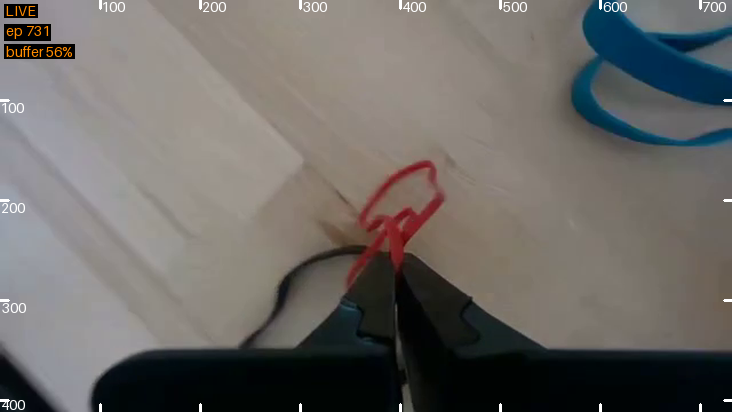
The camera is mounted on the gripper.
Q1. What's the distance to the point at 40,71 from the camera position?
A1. 0.198 m.

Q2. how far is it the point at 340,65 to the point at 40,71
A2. 0.164 m.

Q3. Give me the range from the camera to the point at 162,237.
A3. 0.193 m.

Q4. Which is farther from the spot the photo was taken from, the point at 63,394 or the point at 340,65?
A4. The point at 63,394.

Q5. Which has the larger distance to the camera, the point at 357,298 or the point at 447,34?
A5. The point at 447,34.

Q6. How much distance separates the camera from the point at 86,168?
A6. 0.197 m.

